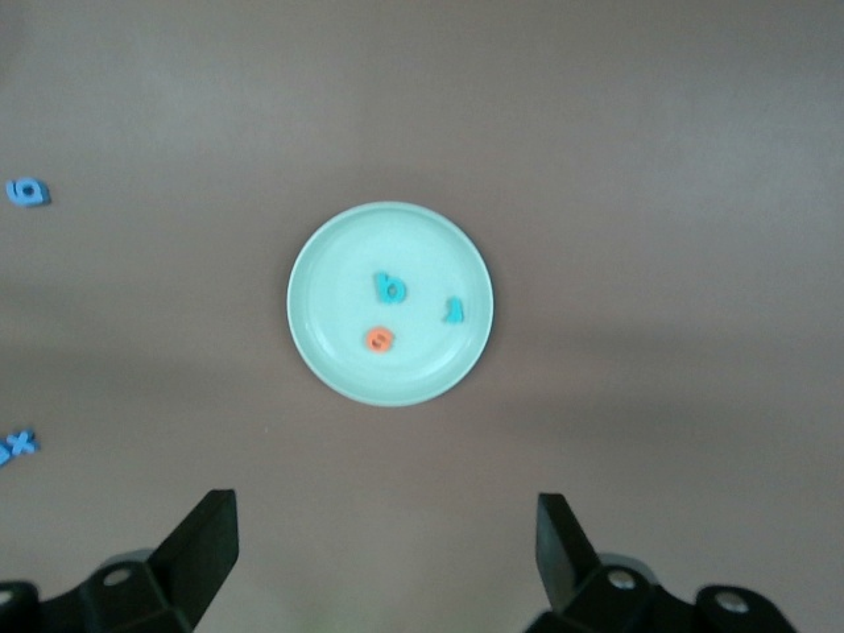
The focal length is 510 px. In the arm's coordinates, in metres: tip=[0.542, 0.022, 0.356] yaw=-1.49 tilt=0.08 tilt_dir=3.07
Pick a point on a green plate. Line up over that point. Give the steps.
Green plate: pixel (329, 271)
Spot straight below the gripper: (415, 309)
Offset right in the picture ≈ -0.084 m
Offset up in the picture ≈ 0.040 m
Picture right, in the arm's axes = (cos(yaw), sin(yaw)) = (cos(-1.49), sin(-1.49)) = (0.081, -0.997)
Picture up, in the arm's axes = (-sin(yaw), cos(yaw)) = (0.997, 0.081)
Move = offset right × picture right + offset up × picture up = -0.084 × (0.081, -0.997) + 0.040 × (0.997, 0.081) = (0.033, 0.087) m
Target = tip + move = (0.542, 0.022) + (0.033, 0.087) = (0.575, 0.109) m
Length of the move = √(0.033² + 0.087²) = 0.093 m
Lined up already (within 0.02 m)? 0.093 ≥ 0.02, so no
